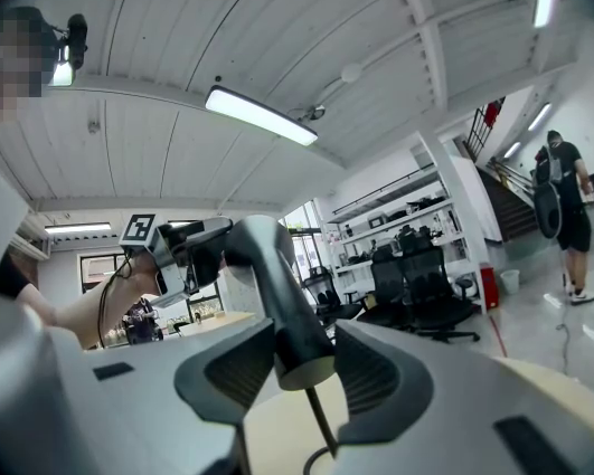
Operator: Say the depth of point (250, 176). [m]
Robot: 2.67 meters
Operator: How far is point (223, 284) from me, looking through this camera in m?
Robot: 4.17 meters
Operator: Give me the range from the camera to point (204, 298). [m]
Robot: 4.21 meters
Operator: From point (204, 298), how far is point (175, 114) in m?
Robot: 4.38 meters
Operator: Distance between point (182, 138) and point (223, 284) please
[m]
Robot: 3.59 meters
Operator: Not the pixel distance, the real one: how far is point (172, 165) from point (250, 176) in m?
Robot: 1.18 meters
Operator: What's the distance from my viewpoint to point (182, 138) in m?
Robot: 1.52 meters
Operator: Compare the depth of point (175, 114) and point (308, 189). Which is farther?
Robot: Point (308, 189)
